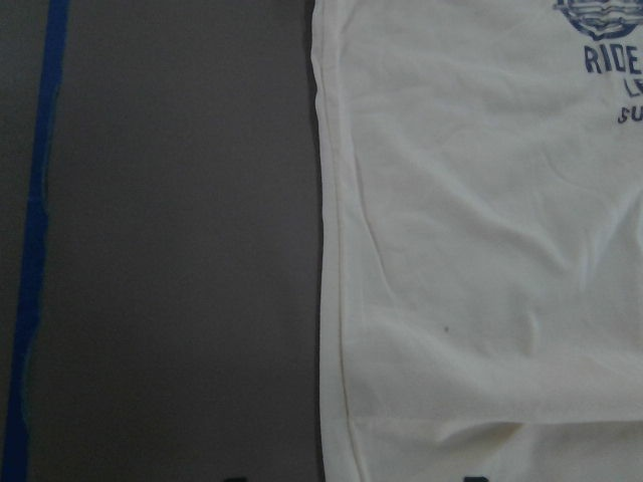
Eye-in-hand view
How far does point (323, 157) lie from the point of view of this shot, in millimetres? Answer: 224 millimetres
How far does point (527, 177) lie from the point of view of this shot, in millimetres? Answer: 230 millimetres
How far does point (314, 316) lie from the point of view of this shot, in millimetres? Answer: 210 millimetres
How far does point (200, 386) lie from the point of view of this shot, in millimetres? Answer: 200 millimetres
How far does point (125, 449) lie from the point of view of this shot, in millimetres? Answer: 192 millimetres
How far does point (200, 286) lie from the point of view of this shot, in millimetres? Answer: 209 millimetres
